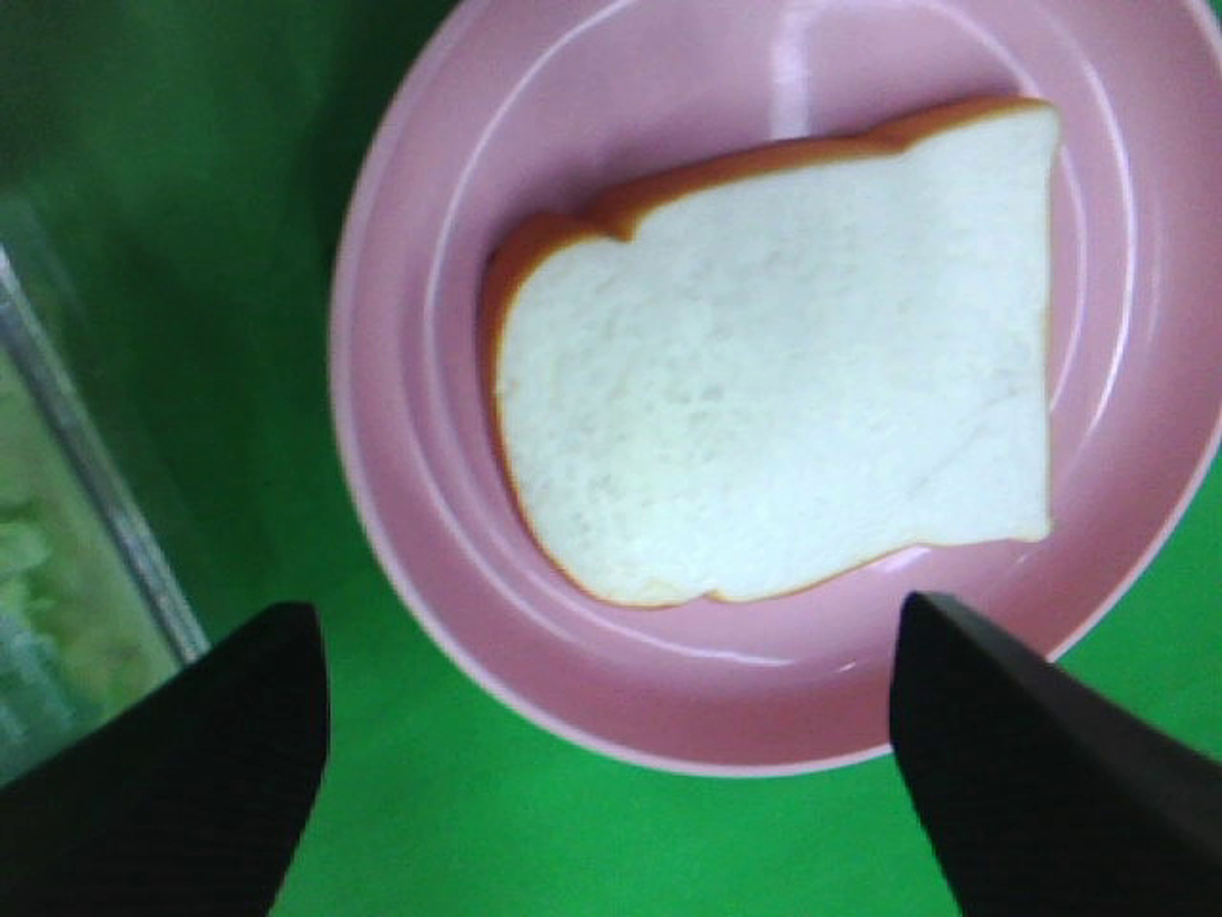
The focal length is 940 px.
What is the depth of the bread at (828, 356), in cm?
20.9
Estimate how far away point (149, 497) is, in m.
0.202
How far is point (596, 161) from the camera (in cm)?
19.4
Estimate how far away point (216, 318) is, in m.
0.193
